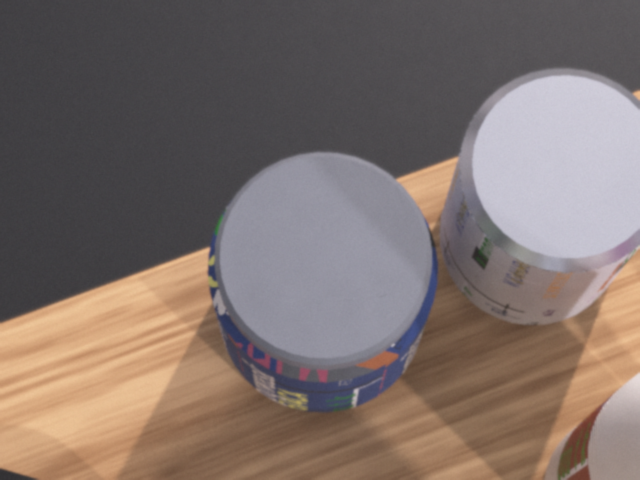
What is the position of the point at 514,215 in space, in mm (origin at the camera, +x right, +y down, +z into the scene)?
(67, -8, 621)

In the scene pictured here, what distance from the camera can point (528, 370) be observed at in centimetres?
72.0

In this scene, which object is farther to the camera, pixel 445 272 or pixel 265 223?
pixel 445 272

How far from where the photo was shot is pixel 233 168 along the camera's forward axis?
4.671ft

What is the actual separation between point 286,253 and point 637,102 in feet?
0.44

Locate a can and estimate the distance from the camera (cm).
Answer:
(545,196), 62.2 cm

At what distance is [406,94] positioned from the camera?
1.44 metres

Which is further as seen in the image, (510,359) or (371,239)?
(510,359)

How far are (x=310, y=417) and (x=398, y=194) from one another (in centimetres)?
12.8

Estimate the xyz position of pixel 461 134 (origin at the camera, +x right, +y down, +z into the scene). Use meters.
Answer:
(0.113, -0.084, 1.431)

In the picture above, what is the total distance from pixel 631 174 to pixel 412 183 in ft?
0.44

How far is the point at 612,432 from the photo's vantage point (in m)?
0.57

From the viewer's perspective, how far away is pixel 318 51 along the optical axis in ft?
4.74

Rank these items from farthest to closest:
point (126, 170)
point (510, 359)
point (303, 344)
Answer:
point (126, 170)
point (510, 359)
point (303, 344)

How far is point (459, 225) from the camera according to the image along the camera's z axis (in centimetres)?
65.7

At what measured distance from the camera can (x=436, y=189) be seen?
73.6cm

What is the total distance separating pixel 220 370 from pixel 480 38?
780mm

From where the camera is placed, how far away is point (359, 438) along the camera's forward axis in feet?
2.34
